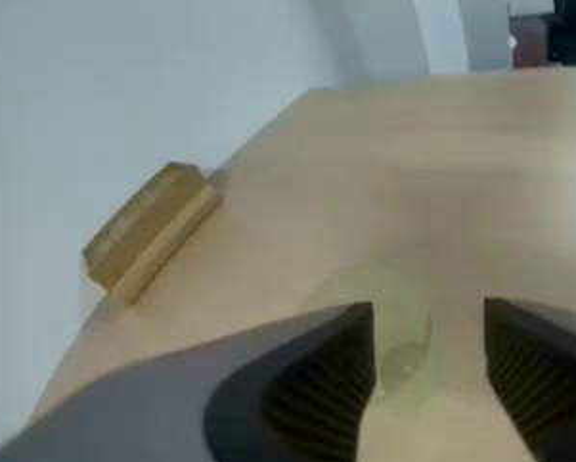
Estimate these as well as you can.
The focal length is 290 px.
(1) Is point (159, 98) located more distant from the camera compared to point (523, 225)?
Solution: Yes
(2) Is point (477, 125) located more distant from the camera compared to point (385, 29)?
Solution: No
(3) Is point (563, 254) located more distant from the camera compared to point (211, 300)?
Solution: No
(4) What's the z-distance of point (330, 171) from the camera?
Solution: 416 millimeters
